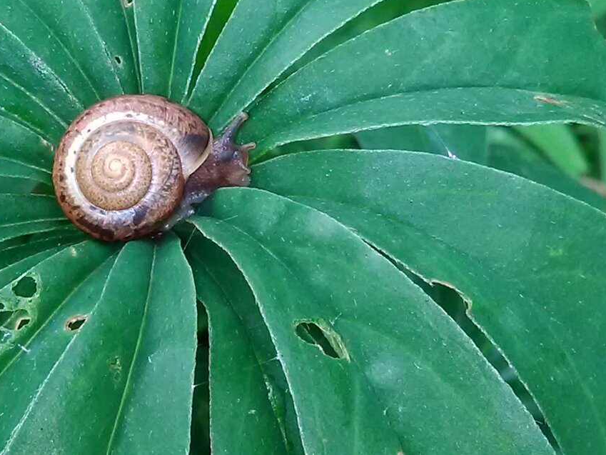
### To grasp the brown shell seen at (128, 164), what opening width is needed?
20mm

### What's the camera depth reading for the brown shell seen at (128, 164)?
157mm

